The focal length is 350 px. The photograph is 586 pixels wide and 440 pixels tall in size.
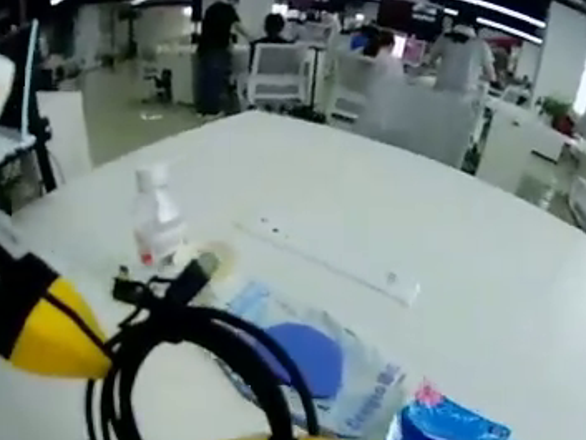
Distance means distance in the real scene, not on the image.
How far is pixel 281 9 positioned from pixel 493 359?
6.322 meters

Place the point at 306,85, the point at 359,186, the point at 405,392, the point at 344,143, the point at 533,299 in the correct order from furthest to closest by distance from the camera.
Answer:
the point at 306,85
the point at 344,143
the point at 359,186
the point at 533,299
the point at 405,392

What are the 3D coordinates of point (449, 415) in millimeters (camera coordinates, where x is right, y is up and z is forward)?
(167, -196, 294)

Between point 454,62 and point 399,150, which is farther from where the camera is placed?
point 454,62

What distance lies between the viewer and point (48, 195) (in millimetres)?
647

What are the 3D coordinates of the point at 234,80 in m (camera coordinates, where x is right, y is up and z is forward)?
(-0.615, 1.562, 3.602)

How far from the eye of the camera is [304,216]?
0.609m

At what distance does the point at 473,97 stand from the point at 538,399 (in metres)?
2.525

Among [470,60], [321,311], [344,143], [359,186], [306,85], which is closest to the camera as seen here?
[321,311]

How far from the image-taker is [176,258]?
36.7 centimetres

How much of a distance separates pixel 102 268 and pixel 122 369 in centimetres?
38.0

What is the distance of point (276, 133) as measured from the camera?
39.03 inches

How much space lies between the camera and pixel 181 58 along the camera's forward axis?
391.2 centimetres

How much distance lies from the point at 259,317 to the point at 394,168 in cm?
59.8

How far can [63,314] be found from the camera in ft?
0.393

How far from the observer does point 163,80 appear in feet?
14.179

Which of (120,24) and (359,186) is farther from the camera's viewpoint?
(120,24)

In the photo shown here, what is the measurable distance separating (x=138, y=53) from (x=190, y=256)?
588.7cm

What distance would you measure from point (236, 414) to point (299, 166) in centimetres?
59.0

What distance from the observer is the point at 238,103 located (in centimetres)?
378.7

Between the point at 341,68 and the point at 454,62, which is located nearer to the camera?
the point at 454,62

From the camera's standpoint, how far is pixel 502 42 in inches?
164.19

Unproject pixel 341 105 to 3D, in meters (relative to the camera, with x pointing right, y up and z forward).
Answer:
(0.371, 0.899, 2.595)
